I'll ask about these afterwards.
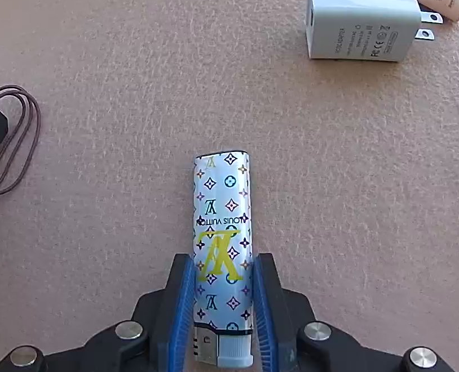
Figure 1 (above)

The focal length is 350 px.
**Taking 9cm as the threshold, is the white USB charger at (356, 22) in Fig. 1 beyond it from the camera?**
yes

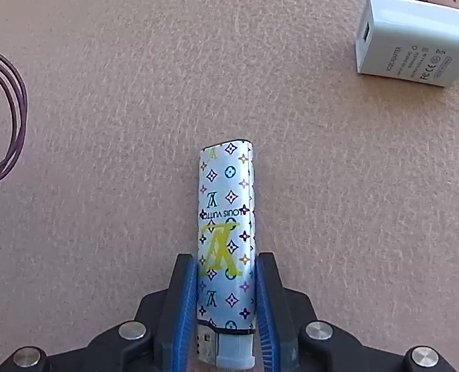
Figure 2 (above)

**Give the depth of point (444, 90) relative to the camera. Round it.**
14cm

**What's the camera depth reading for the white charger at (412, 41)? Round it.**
11cm

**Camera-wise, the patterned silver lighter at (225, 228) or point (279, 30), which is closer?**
the patterned silver lighter at (225, 228)

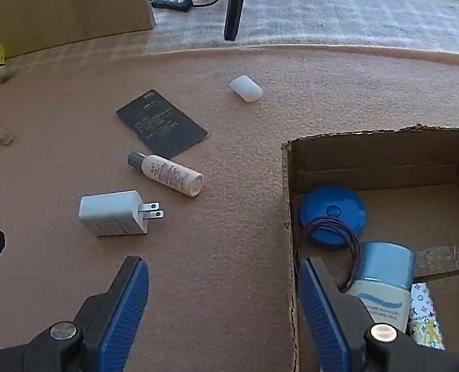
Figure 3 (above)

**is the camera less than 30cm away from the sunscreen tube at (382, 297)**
yes

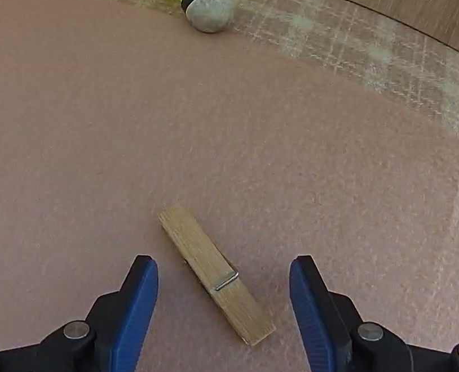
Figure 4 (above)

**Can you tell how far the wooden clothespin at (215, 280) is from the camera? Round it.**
12cm

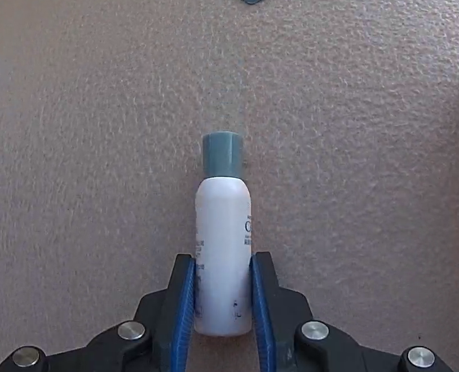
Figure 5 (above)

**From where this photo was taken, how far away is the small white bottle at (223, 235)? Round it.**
11cm

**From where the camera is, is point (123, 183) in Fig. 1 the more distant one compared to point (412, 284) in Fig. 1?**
yes

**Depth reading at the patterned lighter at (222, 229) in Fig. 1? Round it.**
12cm

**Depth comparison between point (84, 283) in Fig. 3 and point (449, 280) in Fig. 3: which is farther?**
point (84, 283) in Fig. 3

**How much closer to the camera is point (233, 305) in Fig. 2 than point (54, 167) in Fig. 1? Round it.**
4cm

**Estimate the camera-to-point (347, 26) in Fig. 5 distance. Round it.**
14cm

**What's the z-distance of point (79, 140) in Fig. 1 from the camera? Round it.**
16cm

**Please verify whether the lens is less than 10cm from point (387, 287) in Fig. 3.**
no

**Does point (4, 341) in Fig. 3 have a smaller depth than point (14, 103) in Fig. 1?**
no

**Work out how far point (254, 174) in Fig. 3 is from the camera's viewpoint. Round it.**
29cm

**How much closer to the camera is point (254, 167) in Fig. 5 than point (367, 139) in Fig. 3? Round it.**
9cm

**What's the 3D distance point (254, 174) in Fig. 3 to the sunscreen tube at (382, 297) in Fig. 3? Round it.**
15cm

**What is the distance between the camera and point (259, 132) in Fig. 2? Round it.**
14cm

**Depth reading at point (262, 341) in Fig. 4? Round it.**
12cm

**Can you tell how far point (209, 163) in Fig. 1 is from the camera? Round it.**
13cm

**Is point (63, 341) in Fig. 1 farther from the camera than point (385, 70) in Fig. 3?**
no

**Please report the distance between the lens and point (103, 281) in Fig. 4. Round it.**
13cm

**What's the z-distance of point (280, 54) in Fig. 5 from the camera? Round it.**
14cm

